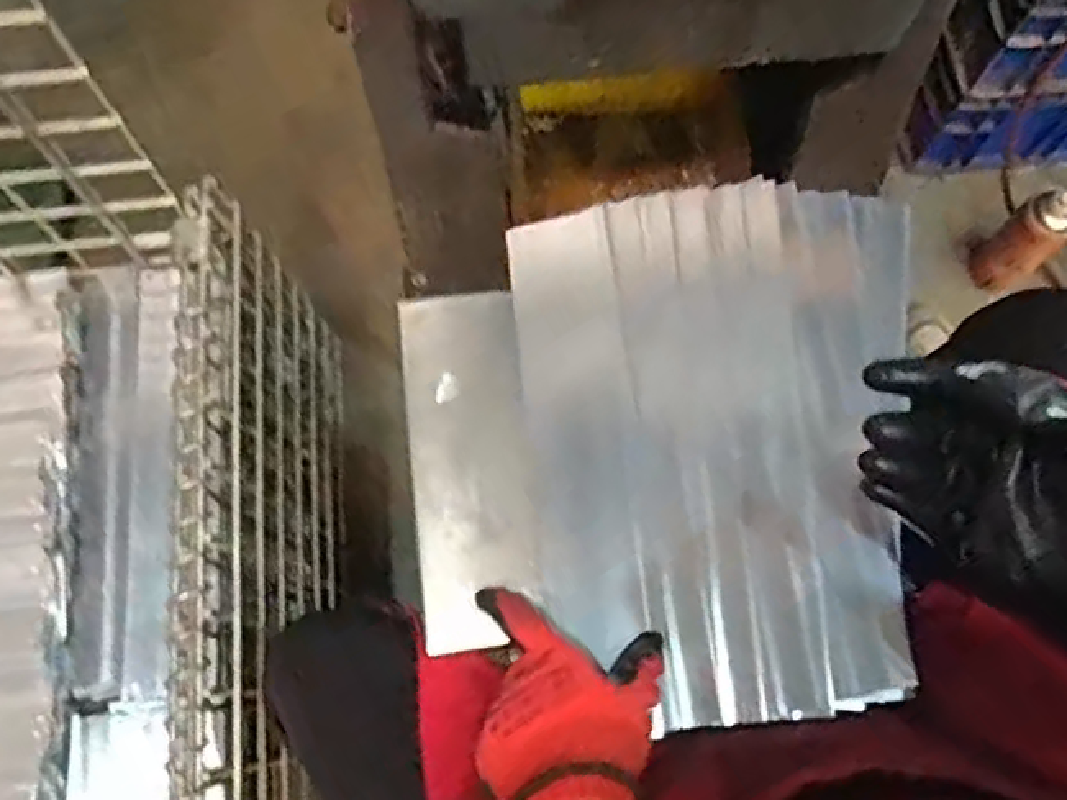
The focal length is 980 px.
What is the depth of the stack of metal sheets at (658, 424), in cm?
61.3
